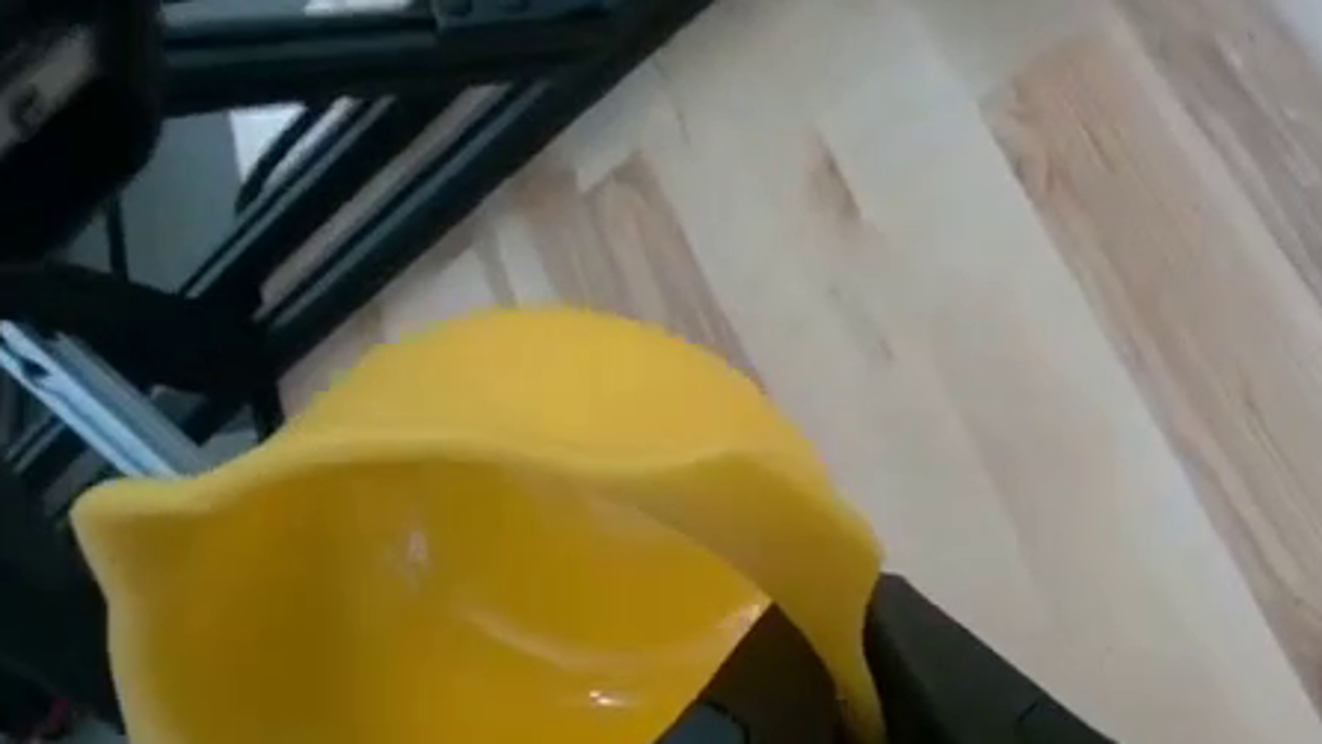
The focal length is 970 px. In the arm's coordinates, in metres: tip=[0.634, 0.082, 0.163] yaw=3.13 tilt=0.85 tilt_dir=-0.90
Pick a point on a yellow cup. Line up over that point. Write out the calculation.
Yellow cup: at (452, 615)
Spot straight below the gripper: (1163, 676)
Gap right in the image ≈ -0.047 m
Gap up in the image ≈ 0.002 m
Image right, in the arm's axes = (cos(yaw), sin(yaw)) = (cos(3.13), sin(3.13)) = (-1.000, 0.012)
Image up, in the arm's axes = (-sin(yaw), cos(yaw)) = (-0.012, -1.000)
Move = gap right · image right + gap up · image up = -0.047 · (-1.000, 0.012) + 0.002 · (-0.012, -1.000) = (0.047, -0.003) m
Goal = tip + move = (0.634, 0.082) + (0.047, -0.003) = (0.681, 0.079) m
Length of the move = √(0.047² + (-0.003)²) = 0.047 m
Already lined up (within 0.02 m)? 0.047 ≥ 0.02, so no
